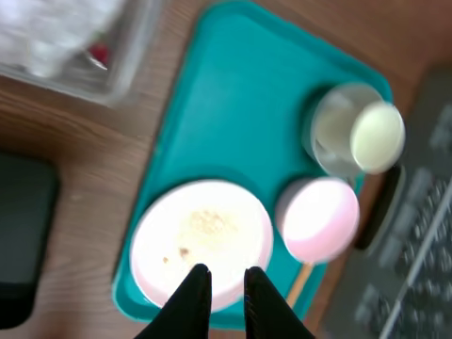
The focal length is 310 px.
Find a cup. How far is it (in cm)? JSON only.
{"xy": [354, 130], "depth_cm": 33.6}
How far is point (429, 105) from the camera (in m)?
0.448
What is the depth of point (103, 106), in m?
0.330
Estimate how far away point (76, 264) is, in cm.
36.2
